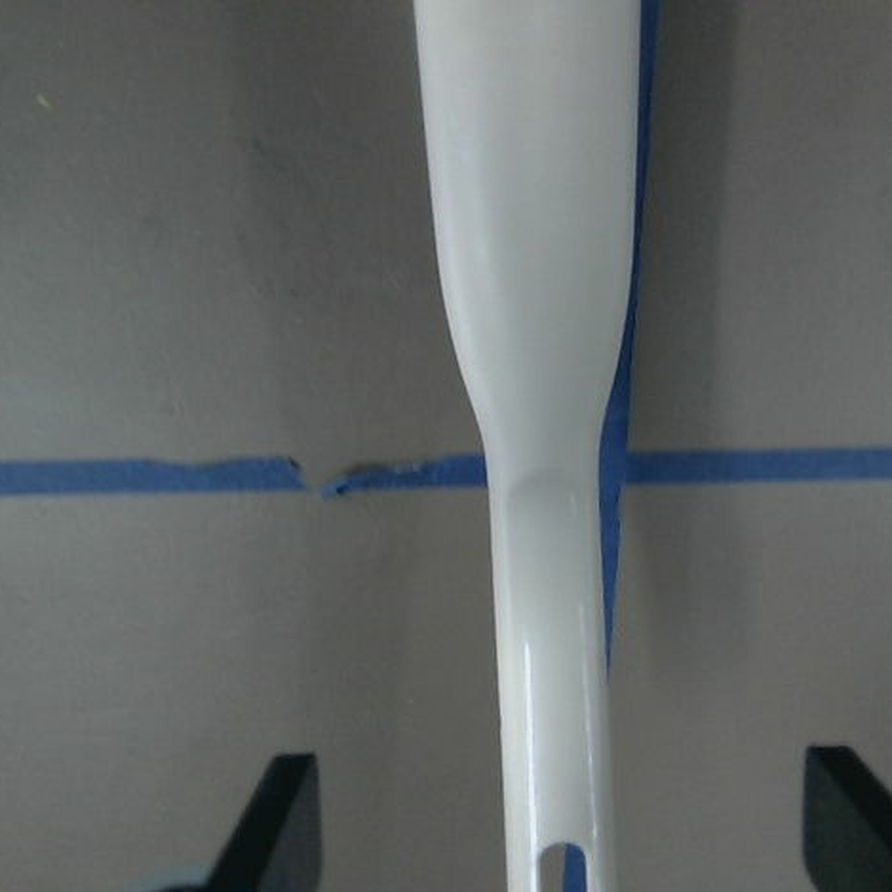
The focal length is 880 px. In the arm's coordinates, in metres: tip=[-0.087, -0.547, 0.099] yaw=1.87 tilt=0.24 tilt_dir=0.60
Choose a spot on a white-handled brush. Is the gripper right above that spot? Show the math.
White-handled brush: at (529, 80)
Where the gripper would land: (538, 685)
Offset right in the picture ≈ 0.000 m
Offset up in the picture ≈ 0.119 m
Picture right, in the arm's axes = (cos(yaw), sin(yaw)) = (cos(1.87), sin(1.87)) = (-0.295, 0.956)
Picture up, in the arm's axes = (-sin(yaw), cos(yaw)) = (-0.956, -0.295)
Move = offset right × picture right + offset up × picture up = 0.000 × (-0.295, 0.956) + 0.119 × (-0.956, -0.295) = (-0.114, -0.035) m
New position = tip + move = (-0.087, -0.547) + (-0.114, -0.035) = (-0.201, -0.582) m
Length of the move = √((-0.114)² + (-0.035)²) = 0.119 m
Lined up (within 0.02 m)? 0.119 ≥ 0.02, so no
